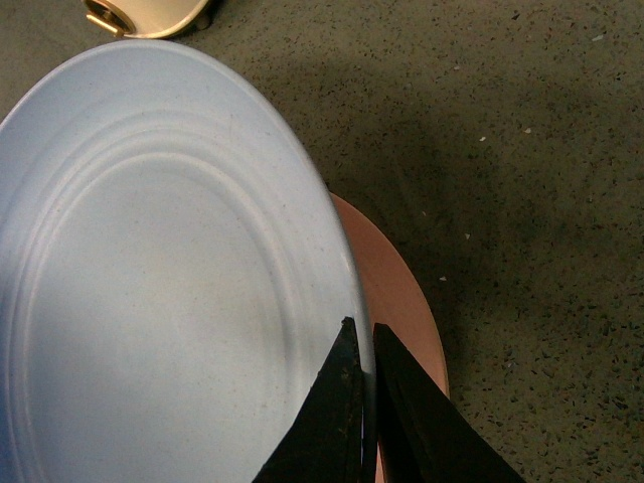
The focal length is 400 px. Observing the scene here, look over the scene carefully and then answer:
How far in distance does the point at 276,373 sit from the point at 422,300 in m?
0.081

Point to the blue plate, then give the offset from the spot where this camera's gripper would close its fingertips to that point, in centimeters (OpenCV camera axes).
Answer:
(152,272), offset (-7.2, -1.3, 5.0)

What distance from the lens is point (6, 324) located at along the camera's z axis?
0.611 ft

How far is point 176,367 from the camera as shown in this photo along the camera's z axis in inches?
5.52

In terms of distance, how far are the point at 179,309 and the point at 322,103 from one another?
0.595 feet

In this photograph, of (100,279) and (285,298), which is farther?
(100,279)

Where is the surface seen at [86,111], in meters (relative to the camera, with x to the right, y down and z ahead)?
(-0.094, -0.054, 0.158)

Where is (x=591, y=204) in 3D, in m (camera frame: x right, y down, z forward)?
(0.127, -0.020, 0.188)

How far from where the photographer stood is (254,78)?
0.302 metres

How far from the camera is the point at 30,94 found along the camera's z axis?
156 mm

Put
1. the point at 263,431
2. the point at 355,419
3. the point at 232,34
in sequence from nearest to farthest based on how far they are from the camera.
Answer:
the point at 355,419 → the point at 263,431 → the point at 232,34

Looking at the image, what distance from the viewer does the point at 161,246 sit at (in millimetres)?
150

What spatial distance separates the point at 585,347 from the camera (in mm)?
173

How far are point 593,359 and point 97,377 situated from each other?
20.7 cm

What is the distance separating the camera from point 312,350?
0.388ft

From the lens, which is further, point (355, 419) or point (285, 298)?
point (285, 298)

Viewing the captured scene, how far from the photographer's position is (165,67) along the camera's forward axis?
13.5 cm

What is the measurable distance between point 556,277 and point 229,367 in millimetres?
152

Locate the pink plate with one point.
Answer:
(398, 293)
